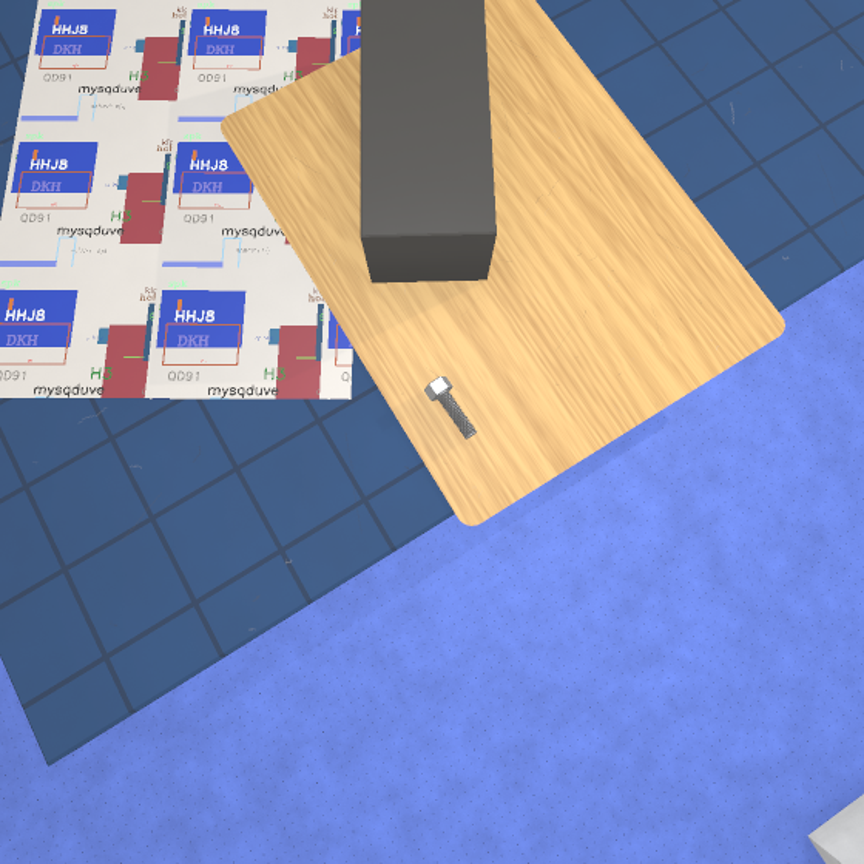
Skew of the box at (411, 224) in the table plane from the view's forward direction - 1°
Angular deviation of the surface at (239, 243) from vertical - 90°
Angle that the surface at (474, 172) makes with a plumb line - 90°
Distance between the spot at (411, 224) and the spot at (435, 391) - 8.3 centimeters
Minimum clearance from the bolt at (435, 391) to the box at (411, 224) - 5.8 centimeters
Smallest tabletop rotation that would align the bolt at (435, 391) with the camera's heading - 34°
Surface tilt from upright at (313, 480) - 90°
